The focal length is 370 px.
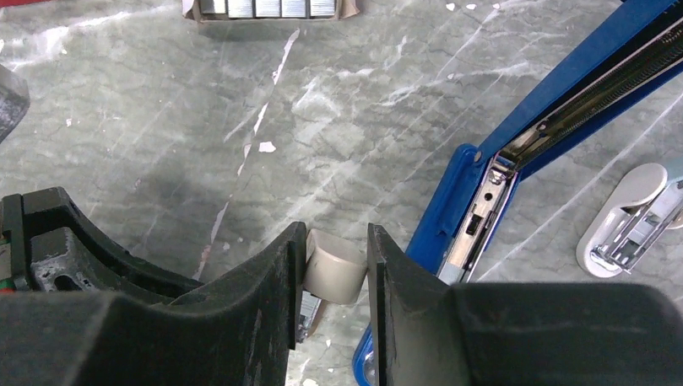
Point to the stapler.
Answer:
(578,72)

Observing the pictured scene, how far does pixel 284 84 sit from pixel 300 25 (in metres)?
0.031

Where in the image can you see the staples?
(266, 0)

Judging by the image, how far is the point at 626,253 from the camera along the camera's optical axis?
0.191 metres

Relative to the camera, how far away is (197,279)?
0.210 metres

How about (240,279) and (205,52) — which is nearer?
(240,279)

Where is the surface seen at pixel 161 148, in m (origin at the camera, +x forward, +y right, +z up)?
(0.199, -0.097, 0.024)

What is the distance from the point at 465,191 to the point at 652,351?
0.155 m

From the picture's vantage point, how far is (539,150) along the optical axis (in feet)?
0.523

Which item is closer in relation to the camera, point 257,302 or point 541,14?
point 257,302

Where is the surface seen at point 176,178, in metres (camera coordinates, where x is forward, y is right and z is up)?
(0.201, -0.090, 0.008)

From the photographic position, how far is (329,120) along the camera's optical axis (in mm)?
197

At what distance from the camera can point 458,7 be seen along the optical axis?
188 mm

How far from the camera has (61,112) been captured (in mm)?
196

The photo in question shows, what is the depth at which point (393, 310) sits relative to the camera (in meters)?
0.085

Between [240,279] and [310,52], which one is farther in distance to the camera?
[310,52]

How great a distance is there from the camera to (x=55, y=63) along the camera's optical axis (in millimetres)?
192

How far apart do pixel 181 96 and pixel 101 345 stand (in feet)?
0.592

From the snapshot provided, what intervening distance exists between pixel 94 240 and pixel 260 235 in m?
0.082
